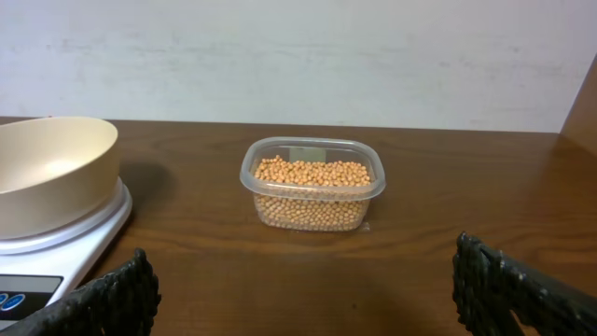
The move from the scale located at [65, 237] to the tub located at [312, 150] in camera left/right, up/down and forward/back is 25 centimeters to the right, 9 centimeters up and 11 centimeters forward.
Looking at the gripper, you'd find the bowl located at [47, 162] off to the left in this shot.
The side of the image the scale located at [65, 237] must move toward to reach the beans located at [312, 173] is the right.
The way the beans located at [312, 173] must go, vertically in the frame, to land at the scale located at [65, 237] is down.
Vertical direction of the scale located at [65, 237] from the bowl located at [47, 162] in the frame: down
